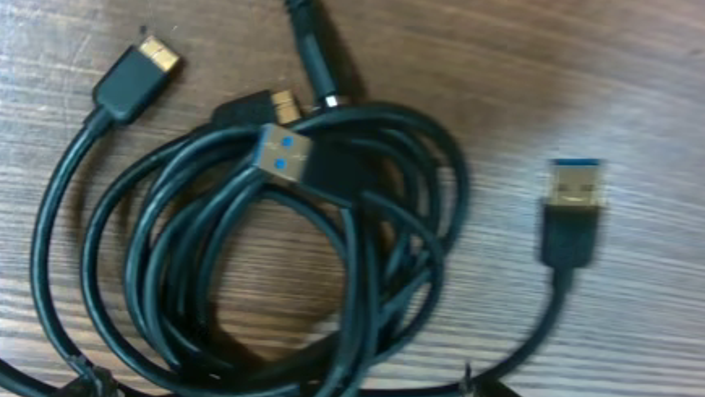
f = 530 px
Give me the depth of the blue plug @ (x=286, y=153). It's 5.4 in away.
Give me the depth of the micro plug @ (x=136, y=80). It's 6.1 in away.
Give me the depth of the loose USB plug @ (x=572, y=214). It's 8.6 in away.
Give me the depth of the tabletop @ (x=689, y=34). It's 8.4 in away.
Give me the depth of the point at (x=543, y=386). It's 9.4 in away.
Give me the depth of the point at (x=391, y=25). It's 7.1 in away.
